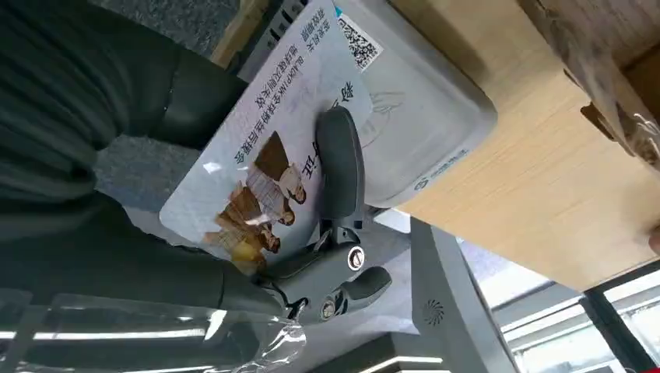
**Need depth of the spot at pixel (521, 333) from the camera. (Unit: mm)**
3098 mm.

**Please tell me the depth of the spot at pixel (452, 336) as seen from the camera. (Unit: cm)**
117 cm.

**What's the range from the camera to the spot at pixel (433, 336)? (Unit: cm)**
122 cm.

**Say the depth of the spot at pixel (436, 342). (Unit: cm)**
121 cm.

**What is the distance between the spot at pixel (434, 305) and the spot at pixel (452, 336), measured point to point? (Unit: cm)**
13 cm.

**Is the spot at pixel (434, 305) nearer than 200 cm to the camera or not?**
Yes.

